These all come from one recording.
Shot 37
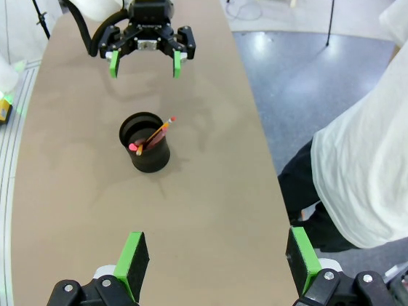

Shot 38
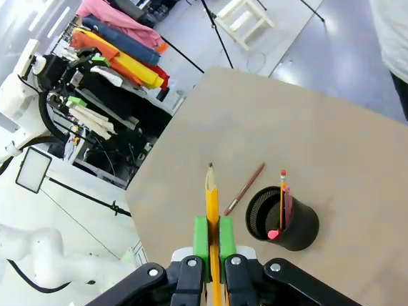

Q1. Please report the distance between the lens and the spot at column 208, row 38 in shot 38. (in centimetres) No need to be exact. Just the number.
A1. 354

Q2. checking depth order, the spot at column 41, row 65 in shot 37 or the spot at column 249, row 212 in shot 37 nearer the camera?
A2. spot at column 249, row 212 in shot 37

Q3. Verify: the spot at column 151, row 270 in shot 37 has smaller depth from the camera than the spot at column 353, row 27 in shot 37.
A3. yes

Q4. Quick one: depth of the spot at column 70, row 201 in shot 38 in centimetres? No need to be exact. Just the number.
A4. 123

